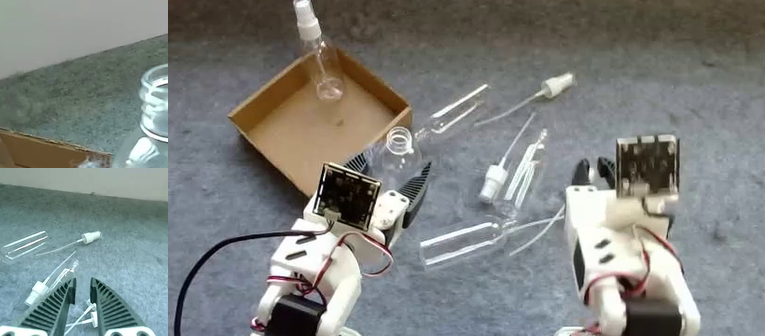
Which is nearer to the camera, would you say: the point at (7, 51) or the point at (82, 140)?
The point at (82, 140).
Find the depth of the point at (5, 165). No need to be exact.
31 cm.
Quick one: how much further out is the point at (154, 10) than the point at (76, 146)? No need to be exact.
18 cm.
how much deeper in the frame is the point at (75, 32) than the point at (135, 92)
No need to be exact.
7 cm.
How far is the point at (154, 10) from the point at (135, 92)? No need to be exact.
13 cm.
